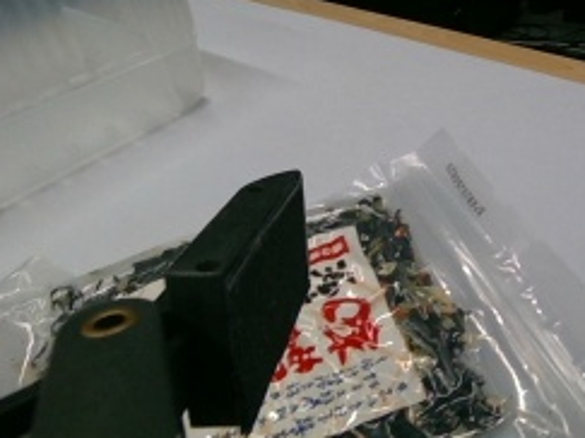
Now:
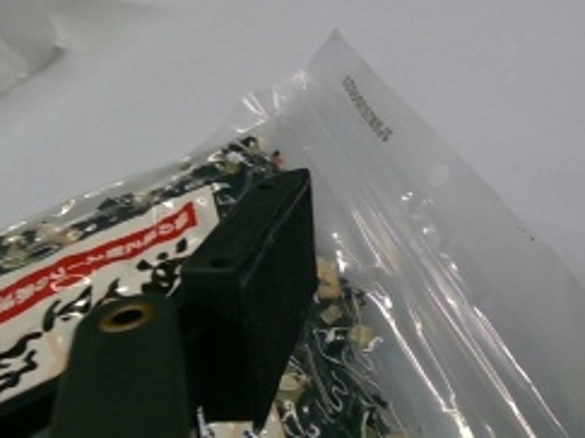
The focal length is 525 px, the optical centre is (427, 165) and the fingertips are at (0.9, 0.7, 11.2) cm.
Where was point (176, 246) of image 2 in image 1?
[337, 264]
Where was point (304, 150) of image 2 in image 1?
[417, 212]
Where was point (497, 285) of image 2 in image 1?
[563, 318]
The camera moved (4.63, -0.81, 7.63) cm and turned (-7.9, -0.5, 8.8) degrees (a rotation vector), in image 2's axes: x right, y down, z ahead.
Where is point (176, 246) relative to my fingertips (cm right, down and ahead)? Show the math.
In image 1: (337, 264)
Lens distortion: small
Corrected for the turn = (337, 264) rotated by (7.9, 0.5, -8.8) degrees = (354, 203)
Disparity in x = 354 − 176 = 178 px
Pixels from centre = 354 − 427 = -73 px
Depth = (focal length × move right − pixels from centre × move ahead) / disparity = (525 × 4.63 − (-73) × 7.63) / 178 = (2430.75 − (-556.99)) / 178 = 2987.74 / 178 = 16.8 cm
Right of the camera = (x − centre x) × depth / focal length = (176 − 427) × 16.8 / 525 = -8.0 cm
Down from the camera = (y − centre y) × depth / focal length = (246 − 165) × 16.8 / 525 = 2.6 cm
From the fingertips = (right, down, depth) − fingertips = (-8.0, 2.6, 16.8) − (0.9, 0.7, 11.2) = (-8.9, 1.9, 5.6) cm
Would closing now pinch that exact spot? no
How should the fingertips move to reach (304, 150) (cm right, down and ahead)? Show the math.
In image 1: (417, 212)
Lens distortion: small
Corrected for the turn = (417, 212) rotated by (7.9, 0.5, -8.8) degrees = (423, 140)
Disparity in x = 423 − 304 = 119 px
Pixels from centre = 423 − 427 = -4 px
Depth = (focal length × move right − pixels from centre × move ahead) / disparity = (525 × 4.63 − (-4) × 7.63) / 119 = (2430.75 − (-30.52)) / 119 = 2461.27 / 119 = 20.7 cm
Right of the camera = (x − centre x) × depth / focal length = (304 − 427) × 20.7 / 525 = -4.8 cm
Down from the camera = (y − centre y) × depth / focal length = (150 − 165) × 20.7 / 525 = -0.6 cm
From the fingertips = (right, down, depth) − fingertips = (-4.8, -0.6, 20.7) − (0.9, 0.7, 11.2) = (-5.7, -1.3, 9.5) cm
Would closing now pinch that exact spot? no
